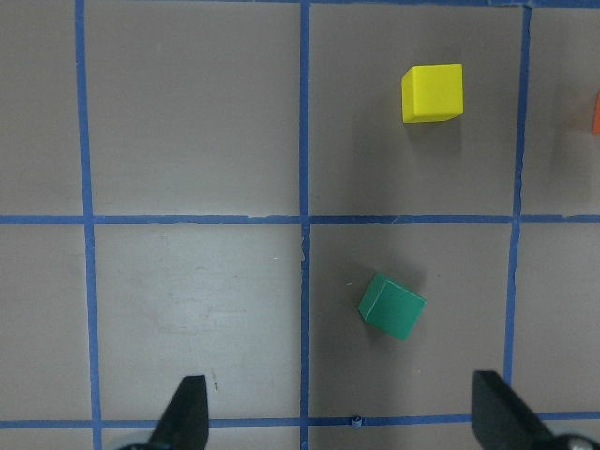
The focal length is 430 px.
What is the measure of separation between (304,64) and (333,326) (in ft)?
0.970

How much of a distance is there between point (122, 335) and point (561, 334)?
511mm

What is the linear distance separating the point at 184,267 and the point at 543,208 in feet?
1.360

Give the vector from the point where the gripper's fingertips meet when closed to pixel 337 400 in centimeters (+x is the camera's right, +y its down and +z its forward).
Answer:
(2.9, 14.7, 35.0)

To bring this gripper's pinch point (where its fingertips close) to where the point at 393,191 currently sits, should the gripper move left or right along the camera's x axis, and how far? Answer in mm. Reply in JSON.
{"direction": "right", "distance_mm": 90}

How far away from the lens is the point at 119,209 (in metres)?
0.481

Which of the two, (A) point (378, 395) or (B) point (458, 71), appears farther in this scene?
(A) point (378, 395)

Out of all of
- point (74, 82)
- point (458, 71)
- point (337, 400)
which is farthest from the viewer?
point (337, 400)

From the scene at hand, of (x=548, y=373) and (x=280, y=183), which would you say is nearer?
(x=280, y=183)

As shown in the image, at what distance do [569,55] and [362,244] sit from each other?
0.312 meters

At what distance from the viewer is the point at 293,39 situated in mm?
470

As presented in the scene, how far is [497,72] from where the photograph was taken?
18.95 inches

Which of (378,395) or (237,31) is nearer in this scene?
(237,31)

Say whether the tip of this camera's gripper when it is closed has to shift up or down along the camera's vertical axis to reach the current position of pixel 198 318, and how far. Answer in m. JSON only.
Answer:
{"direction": "down", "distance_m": 0.047}

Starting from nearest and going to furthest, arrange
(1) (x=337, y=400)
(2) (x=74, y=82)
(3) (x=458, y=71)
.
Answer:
(3) (x=458, y=71) < (2) (x=74, y=82) < (1) (x=337, y=400)

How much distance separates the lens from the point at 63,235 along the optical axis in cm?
48.1

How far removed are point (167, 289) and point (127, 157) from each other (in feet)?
0.502

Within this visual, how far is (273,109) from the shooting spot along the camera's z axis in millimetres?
477

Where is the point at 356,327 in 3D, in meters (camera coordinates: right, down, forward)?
(0.063, 0.117, 0.503)

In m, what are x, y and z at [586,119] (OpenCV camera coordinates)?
(0.321, -0.121, 0.490)

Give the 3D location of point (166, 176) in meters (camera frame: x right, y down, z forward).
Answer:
(-0.150, -0.055, 0.479)

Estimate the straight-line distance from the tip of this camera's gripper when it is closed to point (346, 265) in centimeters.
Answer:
33.8

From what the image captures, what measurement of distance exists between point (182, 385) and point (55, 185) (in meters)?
0.422

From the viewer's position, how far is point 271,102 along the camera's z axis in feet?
1.561

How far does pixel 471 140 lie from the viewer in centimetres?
48.7

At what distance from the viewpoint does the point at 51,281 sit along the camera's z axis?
486 millimetres

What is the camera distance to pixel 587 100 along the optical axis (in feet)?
1.600
